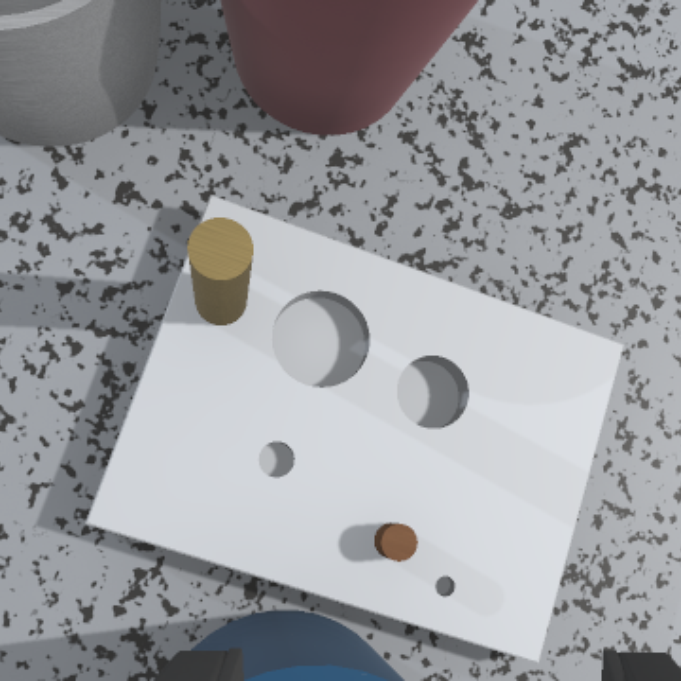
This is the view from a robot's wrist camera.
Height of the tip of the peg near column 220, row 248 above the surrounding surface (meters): 0.06
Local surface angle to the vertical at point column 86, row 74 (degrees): 2
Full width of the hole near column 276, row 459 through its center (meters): 0.01
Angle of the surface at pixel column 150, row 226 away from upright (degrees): 90
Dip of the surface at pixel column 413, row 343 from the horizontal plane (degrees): 0
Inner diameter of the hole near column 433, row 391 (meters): 0.02
